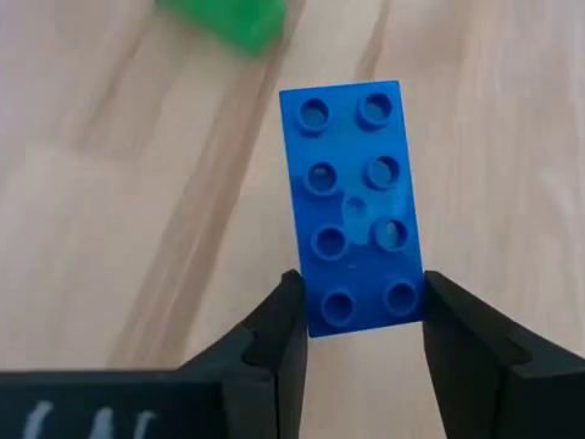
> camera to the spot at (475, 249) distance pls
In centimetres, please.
17.6 centimetres.
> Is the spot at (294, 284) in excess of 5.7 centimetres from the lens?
Yes.
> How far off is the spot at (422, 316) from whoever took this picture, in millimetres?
92 millimetres.
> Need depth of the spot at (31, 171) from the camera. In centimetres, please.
17.0 centimetres.
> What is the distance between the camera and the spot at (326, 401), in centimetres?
14.9 centimetres.
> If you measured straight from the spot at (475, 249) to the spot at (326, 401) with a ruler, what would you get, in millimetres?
95 millimetres.
